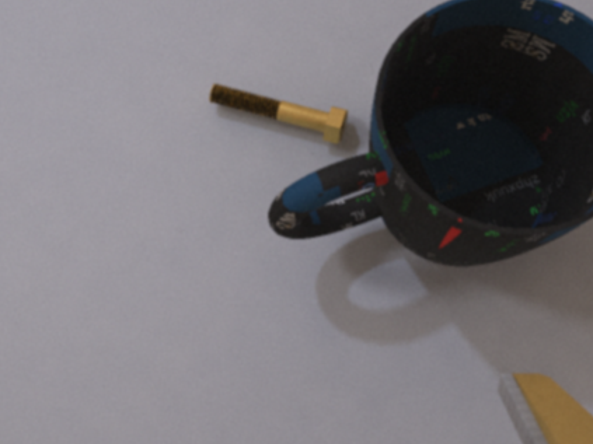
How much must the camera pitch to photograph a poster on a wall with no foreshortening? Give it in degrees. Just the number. 74
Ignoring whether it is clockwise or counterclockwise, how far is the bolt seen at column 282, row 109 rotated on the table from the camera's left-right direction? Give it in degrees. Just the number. 17
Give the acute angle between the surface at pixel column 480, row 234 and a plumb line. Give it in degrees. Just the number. 1
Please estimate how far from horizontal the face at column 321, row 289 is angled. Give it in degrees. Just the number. 0
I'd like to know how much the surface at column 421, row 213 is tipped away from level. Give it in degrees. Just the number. 88
